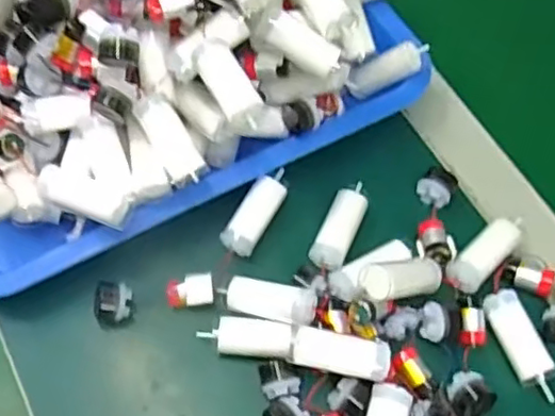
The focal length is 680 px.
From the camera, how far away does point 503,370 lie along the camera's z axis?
389 millimetres

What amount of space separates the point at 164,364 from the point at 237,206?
10.3 centimetres

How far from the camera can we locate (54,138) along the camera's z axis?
0.397m

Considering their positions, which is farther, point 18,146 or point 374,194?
point 374,194

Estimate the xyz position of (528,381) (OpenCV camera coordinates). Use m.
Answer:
(0.138, 0.095, 0.381)

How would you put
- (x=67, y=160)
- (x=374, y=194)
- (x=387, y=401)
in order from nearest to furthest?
(x=387, y=401), (x=67, y=160), (x=374, y=194)

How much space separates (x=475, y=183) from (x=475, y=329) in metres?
0.105

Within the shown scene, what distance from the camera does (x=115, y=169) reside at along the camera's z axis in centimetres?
37.8

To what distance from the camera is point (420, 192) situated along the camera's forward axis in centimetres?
43.1

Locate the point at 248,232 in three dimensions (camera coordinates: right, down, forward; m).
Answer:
(-0.017, 0.015, 0.403)

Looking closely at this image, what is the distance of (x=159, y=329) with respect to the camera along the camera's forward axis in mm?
392

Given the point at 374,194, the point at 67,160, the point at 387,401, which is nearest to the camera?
the point at 387,401

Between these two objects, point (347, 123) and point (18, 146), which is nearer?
point (18, 146)

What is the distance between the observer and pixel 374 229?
42.7 centimetres

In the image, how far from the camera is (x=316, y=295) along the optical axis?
38.1 centimetres

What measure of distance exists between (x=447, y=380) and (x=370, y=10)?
0.245m

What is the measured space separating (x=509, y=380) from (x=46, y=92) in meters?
0.308

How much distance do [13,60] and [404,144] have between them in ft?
0.822

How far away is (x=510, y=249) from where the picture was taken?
410mm

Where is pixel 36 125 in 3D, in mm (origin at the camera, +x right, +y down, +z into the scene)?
(-138, -48, 379)

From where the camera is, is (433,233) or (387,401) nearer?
(387,401)

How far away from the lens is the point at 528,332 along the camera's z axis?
38.4 cm

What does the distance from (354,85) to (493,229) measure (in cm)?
12.6
